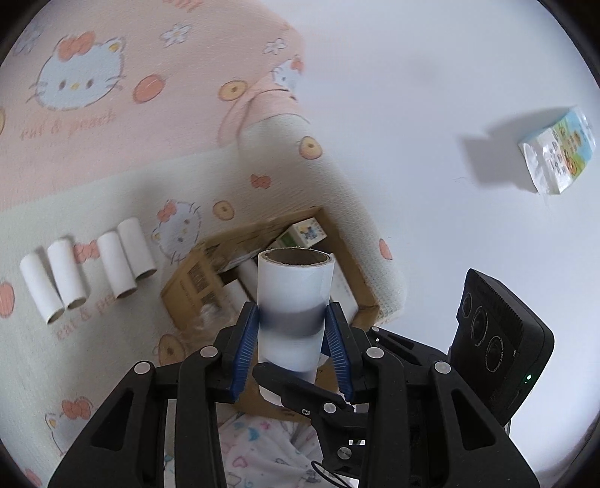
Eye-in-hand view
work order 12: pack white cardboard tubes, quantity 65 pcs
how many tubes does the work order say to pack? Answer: 65 pcs
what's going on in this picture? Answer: a black gripper is holding a white cardboard tube above an open box, with more white tubes lying on a hello kitty cloth nearby.
What's the range from the camera to the box at pixel (259,228)? [inches] Answer in a sentence. Answer: The depth is 12.5in.
Depth of the point at (335,331) from the viewer? [inches] Answer in a sentence. Answer: I'd say 3.9in.
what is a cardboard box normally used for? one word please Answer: storage
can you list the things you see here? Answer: a black gripper, several white tubes, an open cardboard box with stuff in it, a patterned cloth and a small colorful carton on a white surface.
which one is more distant the point at (300,175) or the white roll at pixel (293,292)
Answer in a sentence. Answer: The farther one is the point at (300,175).
